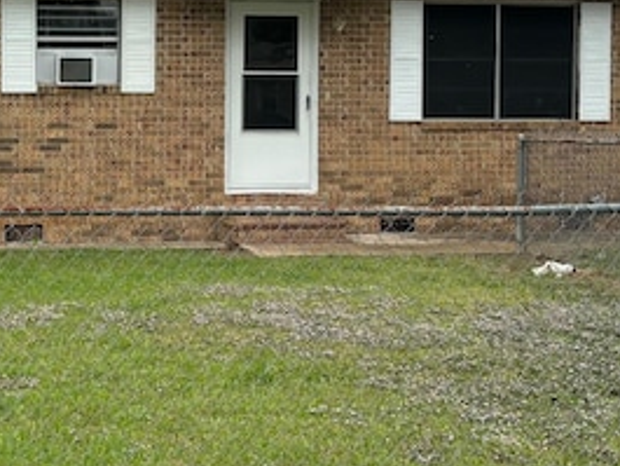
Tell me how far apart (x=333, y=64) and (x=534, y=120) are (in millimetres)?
2398

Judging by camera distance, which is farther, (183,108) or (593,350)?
(183,108)

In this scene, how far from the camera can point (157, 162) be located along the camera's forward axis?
11495 millimetres

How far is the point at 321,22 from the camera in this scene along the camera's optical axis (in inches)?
469

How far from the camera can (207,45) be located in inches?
454

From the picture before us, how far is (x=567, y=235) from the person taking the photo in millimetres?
12077

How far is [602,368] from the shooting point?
264 inches

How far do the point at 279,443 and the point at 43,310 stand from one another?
2984 mm

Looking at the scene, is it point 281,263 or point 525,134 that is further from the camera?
point 525,134

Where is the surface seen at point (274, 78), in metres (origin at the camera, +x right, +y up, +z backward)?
(-0.38, 1.68, -11.92)

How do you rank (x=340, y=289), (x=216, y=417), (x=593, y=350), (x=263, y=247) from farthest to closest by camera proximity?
(x=263, y=247)
(x=340, y=289)
(x=593, y=350)
(x=216, y=417)

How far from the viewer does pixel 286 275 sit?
31.3 ft

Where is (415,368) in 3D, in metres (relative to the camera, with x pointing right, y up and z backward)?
(0.58, -0.76, -6.45)

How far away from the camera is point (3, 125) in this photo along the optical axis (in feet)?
36.0

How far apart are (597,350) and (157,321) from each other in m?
2.75

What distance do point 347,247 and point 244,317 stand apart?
13.0 feet

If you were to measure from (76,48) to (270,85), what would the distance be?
216 centimetres

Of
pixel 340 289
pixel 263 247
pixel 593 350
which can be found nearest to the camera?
pixel 593 350

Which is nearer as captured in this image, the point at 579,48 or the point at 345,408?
the point at 345,408

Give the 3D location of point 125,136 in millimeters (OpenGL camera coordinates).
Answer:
(-1930, 1000, -11366)

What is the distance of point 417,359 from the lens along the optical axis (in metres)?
6.68

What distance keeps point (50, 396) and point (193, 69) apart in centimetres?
649

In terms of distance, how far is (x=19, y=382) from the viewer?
18.9ft
